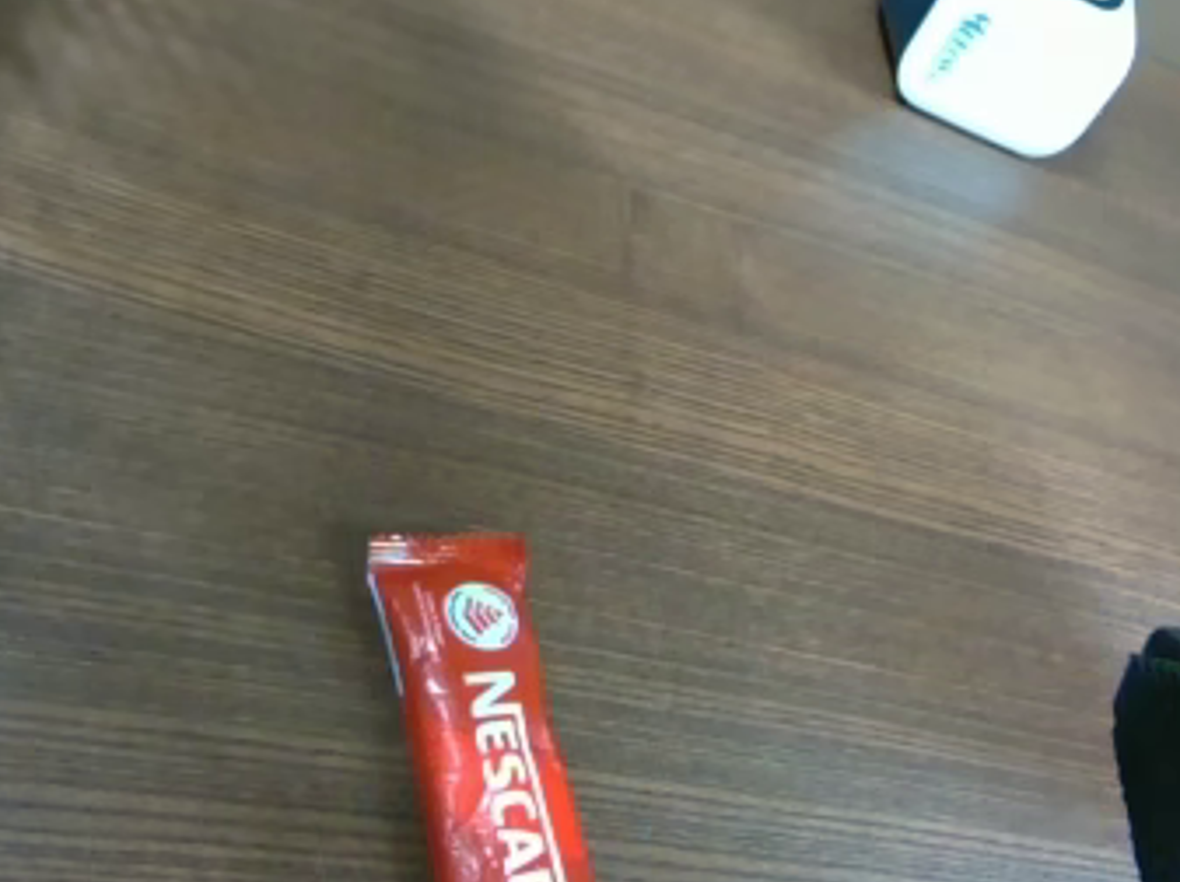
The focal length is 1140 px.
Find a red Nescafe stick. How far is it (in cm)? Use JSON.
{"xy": [442, 575], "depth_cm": 22.2}
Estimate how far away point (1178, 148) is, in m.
0.56
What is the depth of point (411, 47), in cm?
35.8
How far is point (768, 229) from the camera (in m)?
0.37
